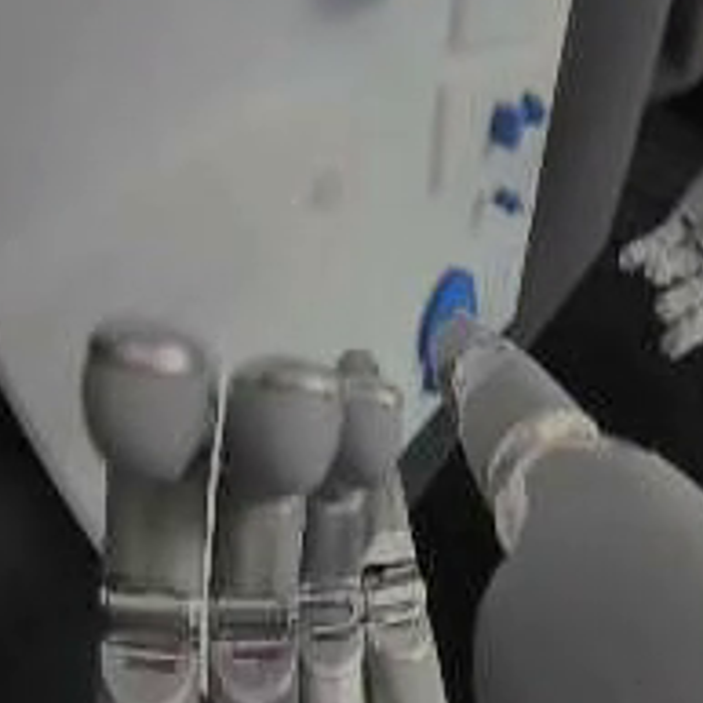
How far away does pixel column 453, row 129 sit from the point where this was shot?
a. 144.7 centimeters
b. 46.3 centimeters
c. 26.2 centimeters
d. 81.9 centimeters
c.
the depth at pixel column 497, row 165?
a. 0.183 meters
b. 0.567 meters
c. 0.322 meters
c.
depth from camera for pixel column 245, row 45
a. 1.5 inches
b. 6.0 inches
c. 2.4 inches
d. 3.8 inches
b.
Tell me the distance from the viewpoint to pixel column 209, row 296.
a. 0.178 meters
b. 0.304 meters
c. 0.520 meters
a.
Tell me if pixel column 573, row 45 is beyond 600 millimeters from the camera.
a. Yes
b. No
b.
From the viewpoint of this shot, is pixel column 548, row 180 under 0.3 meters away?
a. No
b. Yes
a.
